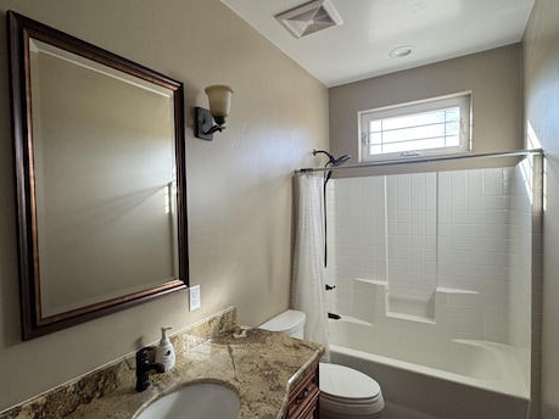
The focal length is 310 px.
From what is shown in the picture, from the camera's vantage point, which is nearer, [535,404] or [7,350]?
[7,350]

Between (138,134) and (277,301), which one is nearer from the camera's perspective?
(138,134)

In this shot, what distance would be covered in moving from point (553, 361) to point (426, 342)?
114cm

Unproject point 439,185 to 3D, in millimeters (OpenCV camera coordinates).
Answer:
(1263, -187, 2627)

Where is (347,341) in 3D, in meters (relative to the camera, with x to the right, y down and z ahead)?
(0.60, 1.20, 2.85)

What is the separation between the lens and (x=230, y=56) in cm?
173

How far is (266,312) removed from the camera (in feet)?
6.62

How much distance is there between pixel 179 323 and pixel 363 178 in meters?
2.12

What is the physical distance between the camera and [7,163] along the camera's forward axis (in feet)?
2.66

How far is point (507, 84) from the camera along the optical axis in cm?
243

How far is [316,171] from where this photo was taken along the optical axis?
7.64ft

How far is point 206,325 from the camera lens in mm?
1476

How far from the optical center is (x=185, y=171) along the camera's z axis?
1.39 m

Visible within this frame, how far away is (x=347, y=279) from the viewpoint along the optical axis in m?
2.98

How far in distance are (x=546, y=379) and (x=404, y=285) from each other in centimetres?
113

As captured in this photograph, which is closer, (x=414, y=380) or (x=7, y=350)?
(x=7, y=350)

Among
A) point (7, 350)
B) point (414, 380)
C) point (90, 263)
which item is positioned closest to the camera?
point (7, 350)

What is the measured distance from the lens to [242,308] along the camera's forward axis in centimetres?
178

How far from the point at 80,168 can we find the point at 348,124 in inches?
96.5

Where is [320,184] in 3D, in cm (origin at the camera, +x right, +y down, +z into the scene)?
(32, -20, 255)

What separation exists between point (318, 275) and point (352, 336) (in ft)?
3.05

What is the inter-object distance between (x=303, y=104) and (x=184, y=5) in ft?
4.32

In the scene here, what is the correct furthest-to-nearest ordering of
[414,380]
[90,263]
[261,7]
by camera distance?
[414,380], [261,7], [90,263]
